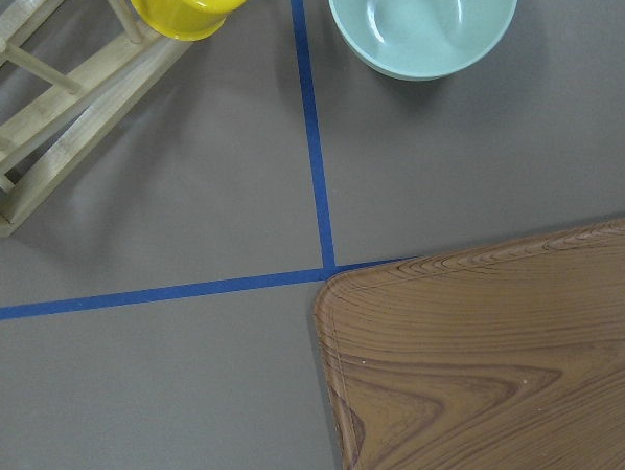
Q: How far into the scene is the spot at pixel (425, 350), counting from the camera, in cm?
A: 38.1 centimeters
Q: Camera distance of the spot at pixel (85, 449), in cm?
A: 39.4 centimeters
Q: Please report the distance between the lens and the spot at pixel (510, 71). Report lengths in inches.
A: 15.6 inches
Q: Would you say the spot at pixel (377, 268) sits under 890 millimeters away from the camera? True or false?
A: True
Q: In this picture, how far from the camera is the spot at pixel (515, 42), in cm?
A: 39.6 centimeters
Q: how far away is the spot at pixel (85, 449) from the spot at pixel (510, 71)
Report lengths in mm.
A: 462 millimeters
